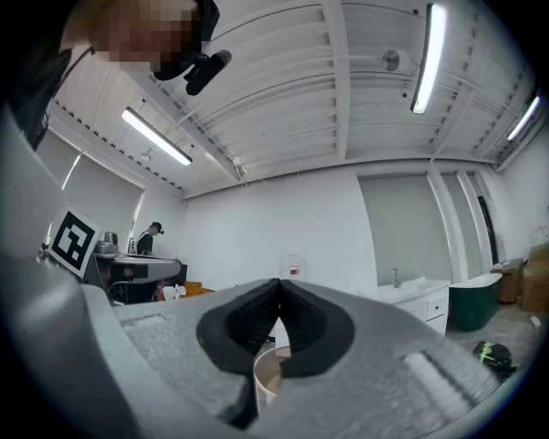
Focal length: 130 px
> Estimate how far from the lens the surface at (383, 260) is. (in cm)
152 cm
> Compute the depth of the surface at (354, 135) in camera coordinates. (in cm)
162 cm
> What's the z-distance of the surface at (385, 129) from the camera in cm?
140 cm
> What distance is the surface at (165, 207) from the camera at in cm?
274 cm
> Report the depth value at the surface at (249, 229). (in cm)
225 cm
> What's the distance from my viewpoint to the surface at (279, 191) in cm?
233 cm
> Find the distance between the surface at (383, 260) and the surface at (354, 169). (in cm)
155 cm
